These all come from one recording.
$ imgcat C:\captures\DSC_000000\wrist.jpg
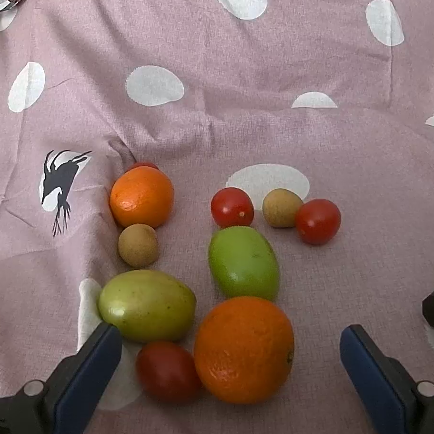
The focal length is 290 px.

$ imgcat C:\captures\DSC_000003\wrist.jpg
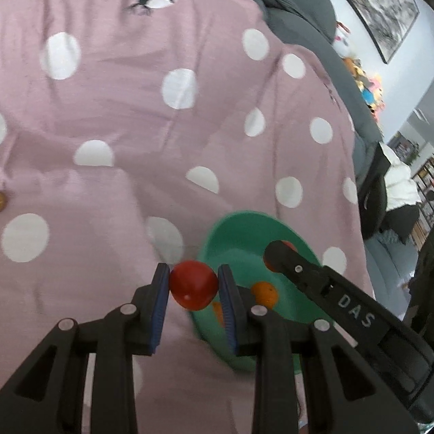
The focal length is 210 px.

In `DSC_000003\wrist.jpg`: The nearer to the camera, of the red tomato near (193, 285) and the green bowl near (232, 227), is the red tomato.
